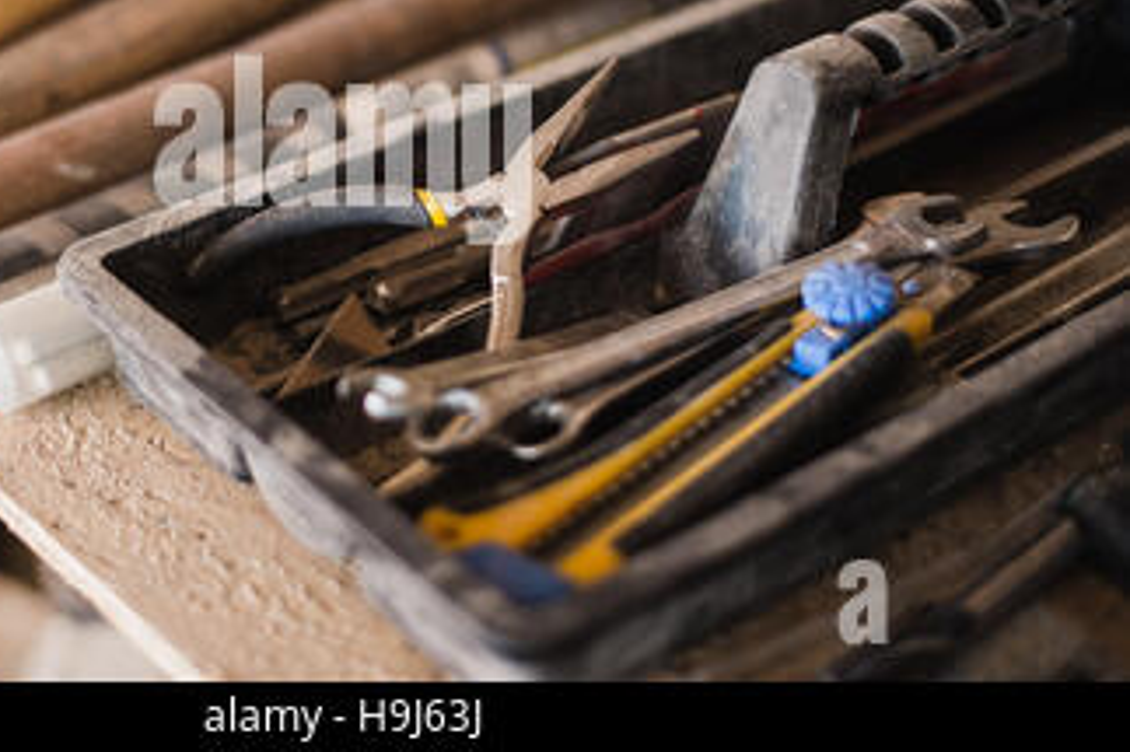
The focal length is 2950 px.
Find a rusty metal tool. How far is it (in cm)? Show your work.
Pixel: (551, 376)
Endpoints: (369, 410), (1075, 222)
Apparent span = sqrt((1075 - 369)^2 + (410 - 222)^2) = 731 px
Real span ≈ 17.4 cm
Distance from the camera = focal length * real span / apparent span = 2950 * 17.4 / 731 = 70.2 cm
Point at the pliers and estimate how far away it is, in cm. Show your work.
Pixel: (474, 208)
Endpoints: (190, 274), (697, 138)
Apparent span = sqrt((697 - 190)^2 + (274 - 138)^2) = 525 px
Real span ≈ 13.2 cm
Distance from the camera = focal length * real span / apparent span = 2950 * 13.2 / 525 = 74.2 cm
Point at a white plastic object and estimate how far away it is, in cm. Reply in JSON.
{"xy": [26, 351], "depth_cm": 75.6}
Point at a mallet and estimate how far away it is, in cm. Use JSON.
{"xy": [313, 61], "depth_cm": 87.4}
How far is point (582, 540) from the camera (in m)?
0.677
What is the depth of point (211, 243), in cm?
75.5
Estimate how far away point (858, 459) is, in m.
0.668
